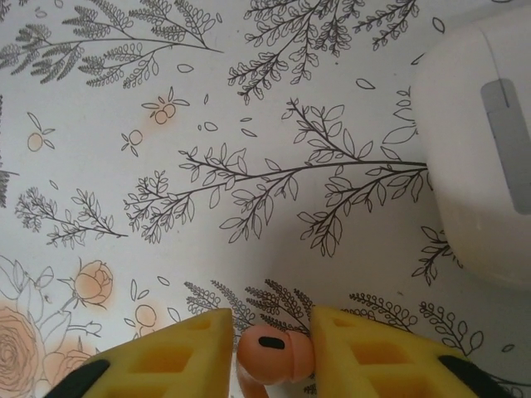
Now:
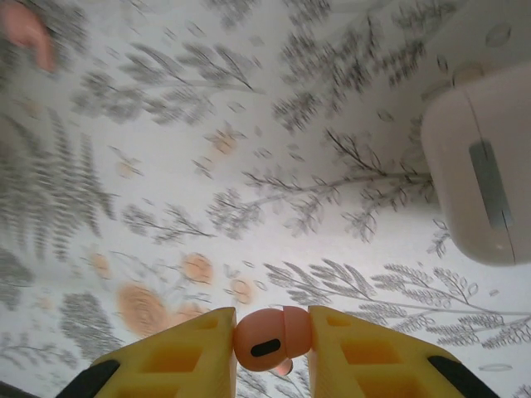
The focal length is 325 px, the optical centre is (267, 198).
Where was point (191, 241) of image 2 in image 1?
[95, 243]
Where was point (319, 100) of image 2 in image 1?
[286, 63]
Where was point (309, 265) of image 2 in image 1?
[246, 288]
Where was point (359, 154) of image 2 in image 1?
[329, 133]
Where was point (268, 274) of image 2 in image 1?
[187, 298]
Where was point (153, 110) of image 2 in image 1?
[87, 70]
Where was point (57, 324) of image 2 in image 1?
out of view
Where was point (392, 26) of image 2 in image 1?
out of view
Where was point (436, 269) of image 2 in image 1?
[422, 303]
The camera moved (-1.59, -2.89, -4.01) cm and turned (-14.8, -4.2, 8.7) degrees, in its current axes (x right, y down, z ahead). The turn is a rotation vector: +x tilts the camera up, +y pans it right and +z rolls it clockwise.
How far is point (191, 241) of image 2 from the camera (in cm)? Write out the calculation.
Same point in image 1: (95, 243)
Lens distortion: small
Corrected for the turn = (95, 243) rotated by (14.8, 4.2, -8.7) degrees = (128, 181)
Disparity in x = 128 − 191 = -63 px
Pixels from centre = 128 − 267 = -139 px
Depth = (focal length × move right − pixels from centre × move ahead) ÷ disparity = (325 × (-1.59) − (-139) × (-4.01)) ÷ (-63) = (-516.75 − 557.39) ÷ (-63) = -1074.14 ÷ (-63) = 17.0 cm
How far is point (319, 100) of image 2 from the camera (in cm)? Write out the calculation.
Same point in image 1: (286, 63)
Lens distortion: small
Corrected for the turn = (286, 63) rotated by (14.8, 4.2, -8.7) degrees = (284, -55)
Disparity in y = -55 − 100 = -155 px
Pixels from centre = -55 − 198 = -253 px
Depth = (focal length × move down − pixels from centre × move ahead) ÷ disparity = (325 × (-2.89) − (-253) × (-4.01)) ÷ (-155) = (-939.25 − 1014.53) ÷ (-155) = -1953.78 ÷ (-155) = 12.6 cm
